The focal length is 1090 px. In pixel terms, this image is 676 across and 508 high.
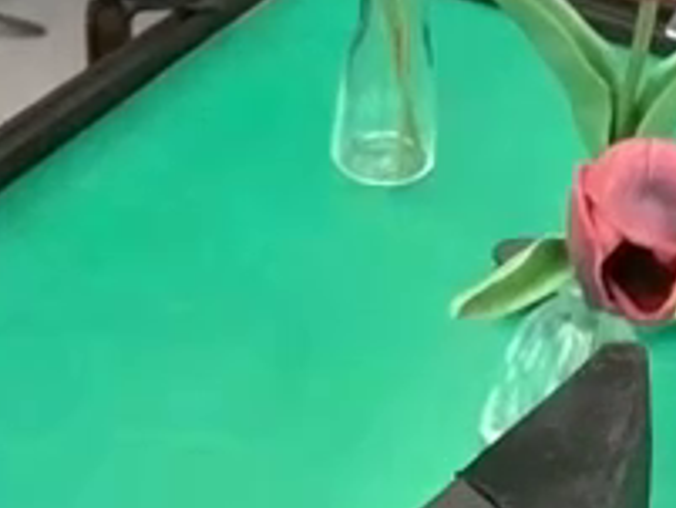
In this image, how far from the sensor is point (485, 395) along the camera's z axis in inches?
20.58

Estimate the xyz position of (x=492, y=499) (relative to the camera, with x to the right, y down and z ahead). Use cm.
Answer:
(1.0, 1.6, 7.3)

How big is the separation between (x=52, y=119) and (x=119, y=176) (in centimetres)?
5.5

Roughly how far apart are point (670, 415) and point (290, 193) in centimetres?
25.1

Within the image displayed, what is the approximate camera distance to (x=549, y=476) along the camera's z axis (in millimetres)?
76

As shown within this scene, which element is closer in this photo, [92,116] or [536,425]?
[536,425]

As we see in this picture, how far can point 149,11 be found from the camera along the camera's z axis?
0.784m

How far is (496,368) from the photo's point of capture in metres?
0.537

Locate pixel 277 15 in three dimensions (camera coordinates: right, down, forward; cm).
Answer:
(-3.9, -17.0, 80.0)

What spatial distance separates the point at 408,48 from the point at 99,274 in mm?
198

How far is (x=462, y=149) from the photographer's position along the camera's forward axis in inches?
26.93

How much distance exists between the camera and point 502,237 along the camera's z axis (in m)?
0.619

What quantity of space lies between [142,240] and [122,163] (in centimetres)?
7.0

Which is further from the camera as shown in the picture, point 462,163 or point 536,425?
point 462,163

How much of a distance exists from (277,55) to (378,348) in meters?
0.281

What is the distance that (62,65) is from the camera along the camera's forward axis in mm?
2314

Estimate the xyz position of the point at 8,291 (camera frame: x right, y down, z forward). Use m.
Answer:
(-0.151, 0.017, 0.572)

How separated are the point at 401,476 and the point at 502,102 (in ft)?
1.062

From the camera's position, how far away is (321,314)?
565 millimetres

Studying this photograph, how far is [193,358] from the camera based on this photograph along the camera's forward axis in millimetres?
540
